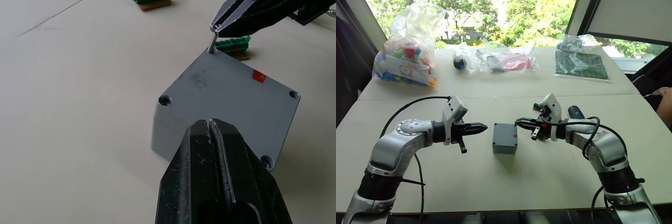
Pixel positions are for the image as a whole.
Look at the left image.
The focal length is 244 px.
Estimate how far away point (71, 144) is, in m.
0.170
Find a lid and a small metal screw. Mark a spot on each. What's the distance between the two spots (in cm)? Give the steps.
Lid: at (233, 100), depth ~ 15.2 cm
Small metal screw: at (212, 44), depth ~ 17.2 cm
Difference across the image ~ 4.2 cm
Depth difference = 17.2 - 15.2 = 2.0 cm
Distance = sqrt(difference across the image**2 + depth difference**2) = sqrt(4.2**2 + 2.0**2) = 4.7 cm
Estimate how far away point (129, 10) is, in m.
0.275
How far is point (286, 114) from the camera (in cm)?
15.3
